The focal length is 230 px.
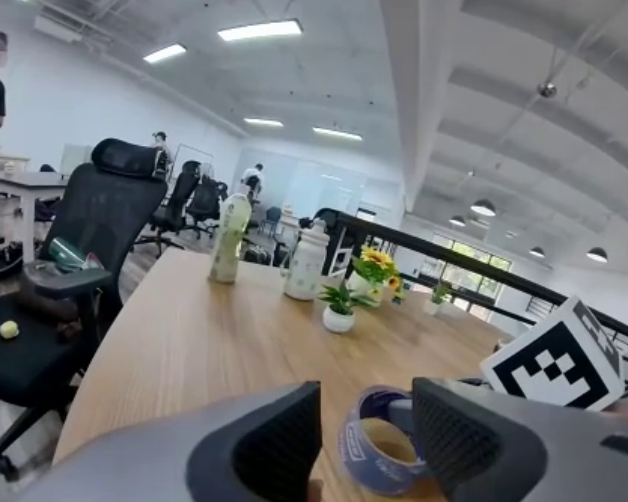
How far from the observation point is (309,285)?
0.536 metres

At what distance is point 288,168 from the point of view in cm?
571.9

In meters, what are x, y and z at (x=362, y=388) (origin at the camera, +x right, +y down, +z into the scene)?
(0.061, 0.191, 0.278)

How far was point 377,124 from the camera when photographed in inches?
184.05

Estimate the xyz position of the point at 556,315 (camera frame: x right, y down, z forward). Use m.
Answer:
(0.140, 0.036, 0.083)

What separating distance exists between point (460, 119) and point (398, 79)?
2863 millimetres

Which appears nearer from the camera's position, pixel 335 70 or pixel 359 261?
pixel 359 261

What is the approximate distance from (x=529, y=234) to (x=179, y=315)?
6973mm

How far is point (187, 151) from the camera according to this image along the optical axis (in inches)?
199.03

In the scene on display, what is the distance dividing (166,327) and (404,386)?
1.187 ft

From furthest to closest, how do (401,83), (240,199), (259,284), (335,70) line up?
(335,70) > (401,83) > (259,284) > (240,199)

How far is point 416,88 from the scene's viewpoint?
1.464 m

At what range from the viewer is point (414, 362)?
371 mm

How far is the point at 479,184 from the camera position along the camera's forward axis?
4.643 m

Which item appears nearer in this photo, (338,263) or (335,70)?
(338,263)

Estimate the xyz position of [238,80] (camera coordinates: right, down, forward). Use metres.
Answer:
(-1.786, -3.715, 4.511)

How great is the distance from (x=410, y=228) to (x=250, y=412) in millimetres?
5992

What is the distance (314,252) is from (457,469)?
19.47 inches

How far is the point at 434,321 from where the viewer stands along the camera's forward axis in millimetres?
639

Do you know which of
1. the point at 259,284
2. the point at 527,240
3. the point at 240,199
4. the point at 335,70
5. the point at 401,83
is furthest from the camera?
the point at 527,240

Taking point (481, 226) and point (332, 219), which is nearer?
point (332, 219)

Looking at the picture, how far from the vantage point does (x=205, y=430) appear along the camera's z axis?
5.4 centimetres

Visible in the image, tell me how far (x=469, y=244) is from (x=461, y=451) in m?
6.265
